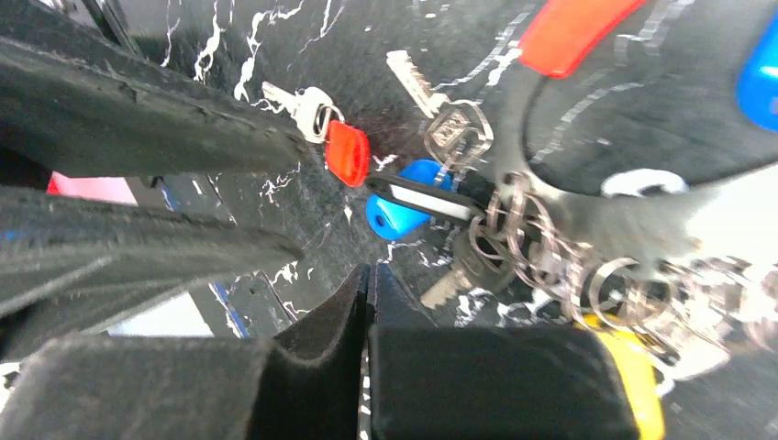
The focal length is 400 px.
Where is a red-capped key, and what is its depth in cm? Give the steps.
Position in the image: (347, 151)
Edges: (345, 183), (350, 125)
Span in the image = sqrt((350 - 345)^2 + (183 - 125)^2) = 58 px
Physical span: about 2.5 cm
Distance = focal length * physical span / span in the image = 400 * 2.5 / 58 = 17.2 cm
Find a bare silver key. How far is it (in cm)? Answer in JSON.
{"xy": [430, 100], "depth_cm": 14.8}
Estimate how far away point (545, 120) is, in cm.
12.6
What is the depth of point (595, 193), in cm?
12.3
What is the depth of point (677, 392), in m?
0.12
